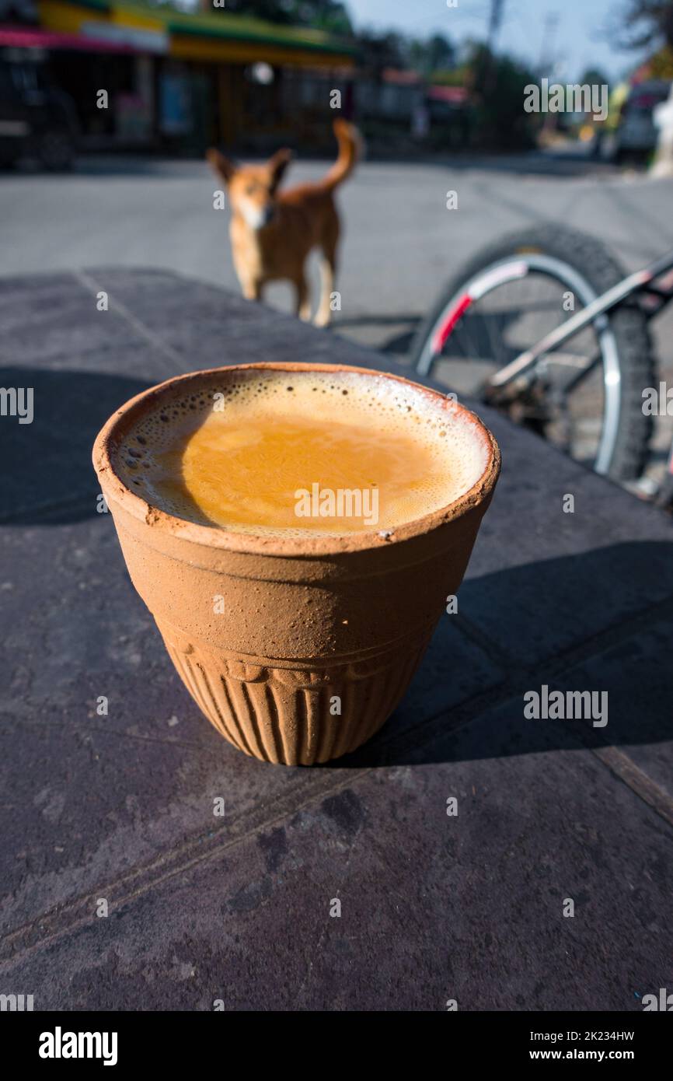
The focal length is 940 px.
<question>Where along the depth axis is the bicycle wheel near <563, 377>, counting from the camera (centimetres)?</question>
<answer>189.1 centimeters.</answer>
<question>Camera distance of the bicycle tire near <618, 320> (centimetres)?</question>
<answer>166.8 centimeters.</answer>
<question>what is distance of pixel <95, 540> to the camera
Answer in centimetres.</question>
<answer>115.8 centimeters.</answer>
<question>Could you work out the distance between pixel <526, 924> and the bicycle wheel near <563, 377> (centimetres)?</question>
<answer>134.9 centimeters.</answer>
<question>Any idea how far the bicycle tire near <618, 320> is from pixel <133, 871> (centimetres)?</question>
<answer>130.4 centimeters.</answer>
